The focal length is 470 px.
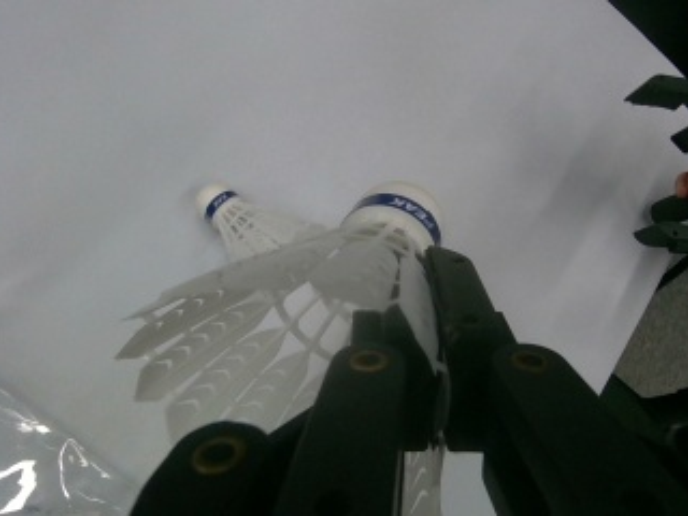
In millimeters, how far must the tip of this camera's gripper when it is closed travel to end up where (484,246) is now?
254

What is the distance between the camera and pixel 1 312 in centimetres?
26.7

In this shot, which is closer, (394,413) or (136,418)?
(394,413)

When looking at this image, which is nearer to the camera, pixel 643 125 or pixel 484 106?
pixel 484 106

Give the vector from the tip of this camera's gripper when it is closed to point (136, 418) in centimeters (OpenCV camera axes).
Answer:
(-13.4, 8.4, 15.7)

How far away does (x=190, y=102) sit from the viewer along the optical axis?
12.67 inches

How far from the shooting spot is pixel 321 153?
0.335 metres

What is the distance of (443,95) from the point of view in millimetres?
374

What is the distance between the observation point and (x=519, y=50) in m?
0.405

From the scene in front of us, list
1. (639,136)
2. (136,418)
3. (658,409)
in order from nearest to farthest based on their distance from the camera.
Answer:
(136,418) < (639,136) < (658,409)

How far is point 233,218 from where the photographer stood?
279mm

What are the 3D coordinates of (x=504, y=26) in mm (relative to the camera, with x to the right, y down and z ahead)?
(144, -208, 407)

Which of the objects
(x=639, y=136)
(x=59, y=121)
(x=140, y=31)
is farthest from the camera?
(x=639, y=136)

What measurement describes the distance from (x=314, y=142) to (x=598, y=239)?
0.809 ft

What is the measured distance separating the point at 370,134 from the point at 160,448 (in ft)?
0.815

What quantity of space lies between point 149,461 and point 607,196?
1.297ft

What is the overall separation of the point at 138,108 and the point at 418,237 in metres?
0.251

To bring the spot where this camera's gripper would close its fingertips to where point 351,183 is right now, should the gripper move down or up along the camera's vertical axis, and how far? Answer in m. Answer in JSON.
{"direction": "up", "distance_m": 0.060}

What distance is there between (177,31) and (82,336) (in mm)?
214

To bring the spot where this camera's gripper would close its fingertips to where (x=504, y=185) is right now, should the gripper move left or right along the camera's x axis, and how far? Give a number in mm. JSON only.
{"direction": "right", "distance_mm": 111}

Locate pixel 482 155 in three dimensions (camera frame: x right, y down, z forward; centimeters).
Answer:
(11.2, -8.2, 36.8)

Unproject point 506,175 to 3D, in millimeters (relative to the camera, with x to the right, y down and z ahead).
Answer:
(132, -67, 369)

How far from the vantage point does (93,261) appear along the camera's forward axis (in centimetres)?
28.4

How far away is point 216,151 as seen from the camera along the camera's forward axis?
31.8 centimetres

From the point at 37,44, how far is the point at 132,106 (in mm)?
68

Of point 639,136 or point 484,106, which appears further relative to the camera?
point 639,136

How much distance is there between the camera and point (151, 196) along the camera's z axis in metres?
0.301
